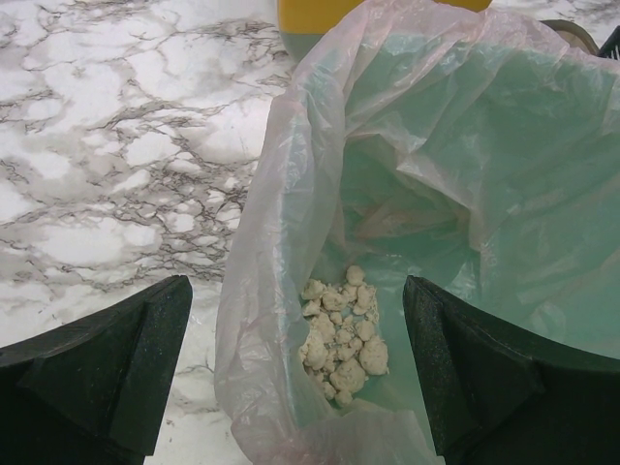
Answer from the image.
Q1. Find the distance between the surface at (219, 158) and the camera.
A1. about 432 mm

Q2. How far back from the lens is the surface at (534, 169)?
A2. about 258 mm

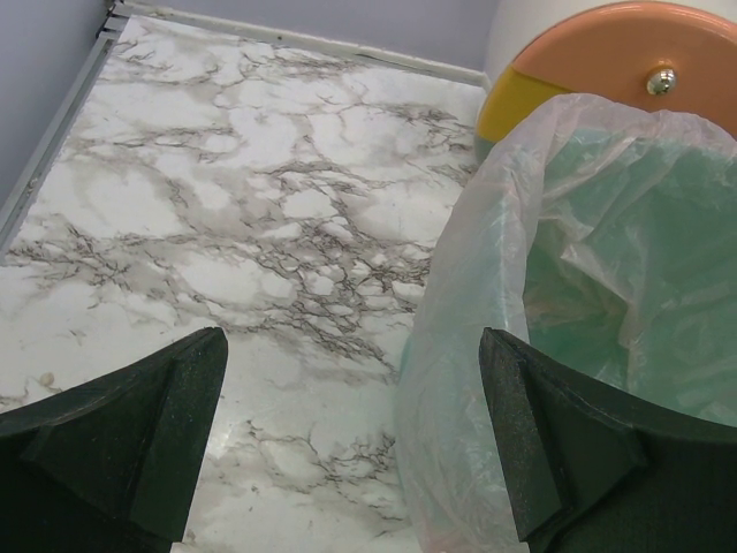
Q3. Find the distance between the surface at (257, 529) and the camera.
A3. about 349 mm

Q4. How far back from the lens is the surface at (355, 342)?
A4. about 431 mm

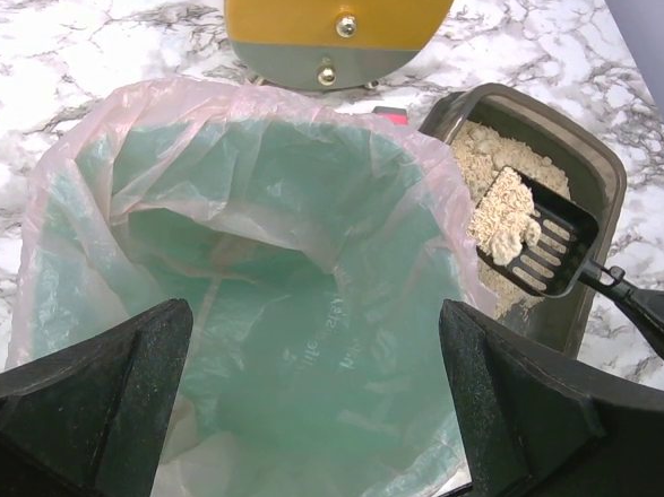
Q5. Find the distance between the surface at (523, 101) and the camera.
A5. about 501 mm

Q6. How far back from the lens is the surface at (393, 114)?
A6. about 569 mm

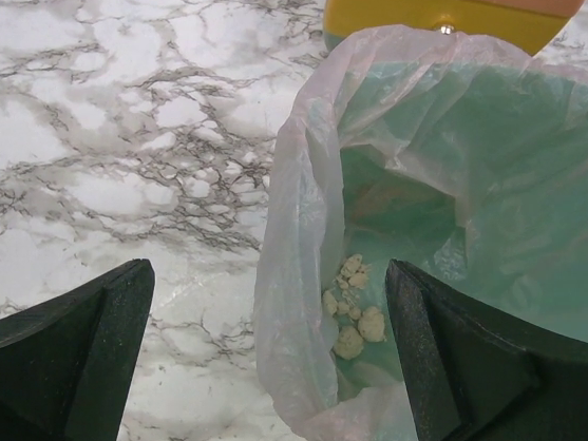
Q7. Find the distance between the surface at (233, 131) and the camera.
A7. about 486 mm

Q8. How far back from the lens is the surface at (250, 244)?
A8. about 454 mm

